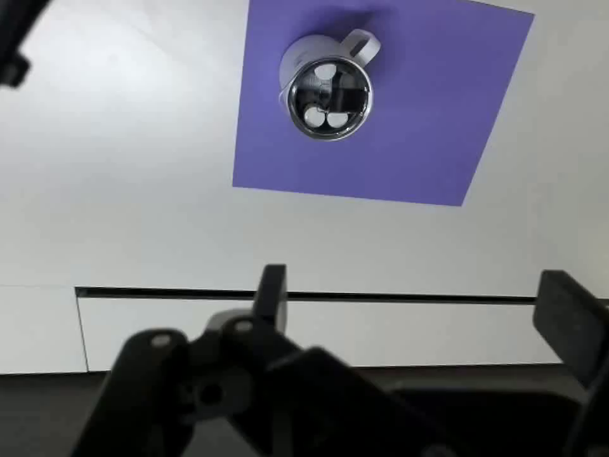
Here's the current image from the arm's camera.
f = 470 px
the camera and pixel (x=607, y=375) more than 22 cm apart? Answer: No.
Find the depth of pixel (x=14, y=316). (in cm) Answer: 67.0 cm.
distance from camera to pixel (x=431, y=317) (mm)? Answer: 793 mm.
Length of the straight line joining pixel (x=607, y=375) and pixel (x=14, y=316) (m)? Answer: 0.749 m.
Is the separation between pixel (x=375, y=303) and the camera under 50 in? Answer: Yes.
